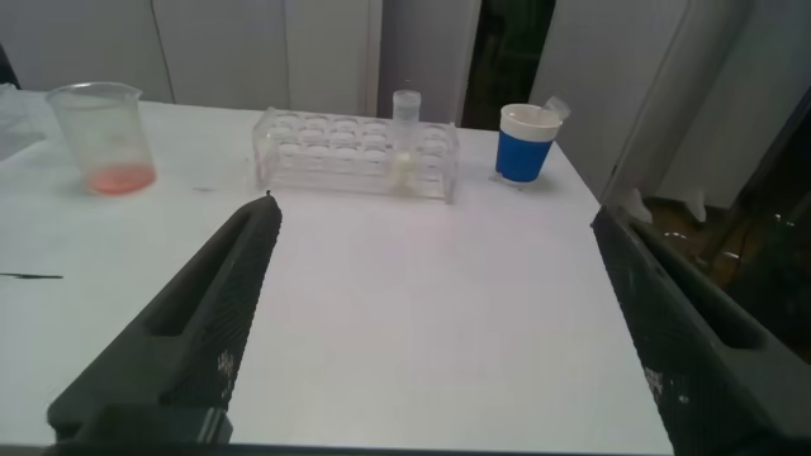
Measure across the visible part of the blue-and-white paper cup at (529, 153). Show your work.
Real size ≈ 10.1 cm
Endpoints: (527, 181), (534, 106)
Size in pixels = √((534 - 527)² + (181 - 106)²) = 75 px
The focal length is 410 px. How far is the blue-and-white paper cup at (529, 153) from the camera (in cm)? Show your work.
Distance = focal length × real size / size in pixels = 410 × 10.1 / 75 = 55.2 cm
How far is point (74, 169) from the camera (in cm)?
49.9
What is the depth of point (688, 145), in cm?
176.0
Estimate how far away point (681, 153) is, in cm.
178.8
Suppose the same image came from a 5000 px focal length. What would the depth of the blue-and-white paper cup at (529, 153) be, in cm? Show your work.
Distance = focal length × real size / size in pixels = 5000 × 10.1 / 75 = 673.3 cm
